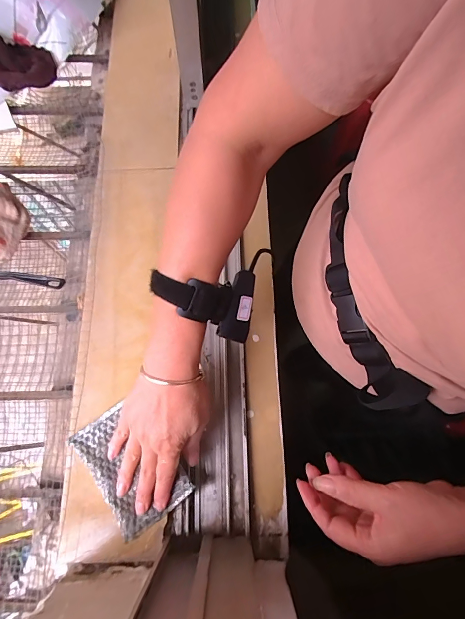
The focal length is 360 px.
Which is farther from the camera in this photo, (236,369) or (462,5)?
(236,369)

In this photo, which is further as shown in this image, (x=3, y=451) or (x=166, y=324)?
(x=3, y=451)

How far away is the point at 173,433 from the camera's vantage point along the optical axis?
35.5 cm

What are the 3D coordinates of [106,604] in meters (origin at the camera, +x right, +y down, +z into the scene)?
(-0.108, 0.253, 0.313)

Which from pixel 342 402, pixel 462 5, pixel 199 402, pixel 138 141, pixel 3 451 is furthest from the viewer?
pixel 342 402

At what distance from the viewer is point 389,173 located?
19.9cm

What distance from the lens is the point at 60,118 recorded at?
55.5 cm

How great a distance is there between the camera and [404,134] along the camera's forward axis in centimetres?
18.6

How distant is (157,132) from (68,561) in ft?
1.849

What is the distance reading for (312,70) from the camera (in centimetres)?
20.2

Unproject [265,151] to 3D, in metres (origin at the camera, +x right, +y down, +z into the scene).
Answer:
(0.027, -0.124, 0.280)

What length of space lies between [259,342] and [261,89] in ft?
0.938

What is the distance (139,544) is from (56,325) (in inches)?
10.90

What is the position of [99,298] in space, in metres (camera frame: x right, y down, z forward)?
(-0.170, -0.014, 0.468)

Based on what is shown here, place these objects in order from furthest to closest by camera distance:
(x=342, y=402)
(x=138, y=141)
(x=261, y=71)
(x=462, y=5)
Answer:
(x=342, y=402)
(x=138, y=141)
(x=261, y=71)
(x=462, y=5)

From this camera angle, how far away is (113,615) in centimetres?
29.6

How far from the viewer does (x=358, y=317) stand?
35.2 cm

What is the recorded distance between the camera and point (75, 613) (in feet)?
0.995

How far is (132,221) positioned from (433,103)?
1.330ft

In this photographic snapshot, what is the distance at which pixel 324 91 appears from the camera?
0.209 metres

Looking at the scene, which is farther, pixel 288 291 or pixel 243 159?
pixel 288 291

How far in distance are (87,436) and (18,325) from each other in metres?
0.177

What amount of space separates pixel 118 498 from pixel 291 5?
44.9 centimetres
